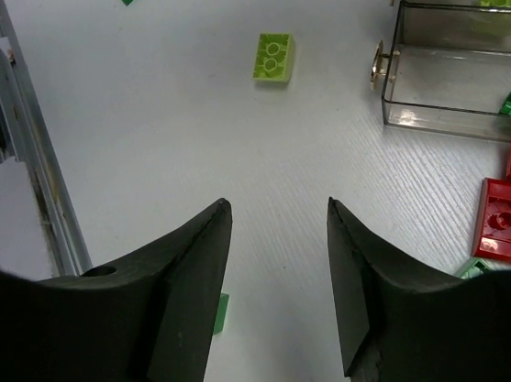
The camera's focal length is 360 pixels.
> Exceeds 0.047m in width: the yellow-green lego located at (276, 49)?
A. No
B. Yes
A
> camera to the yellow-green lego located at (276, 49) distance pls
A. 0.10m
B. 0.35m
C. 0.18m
B
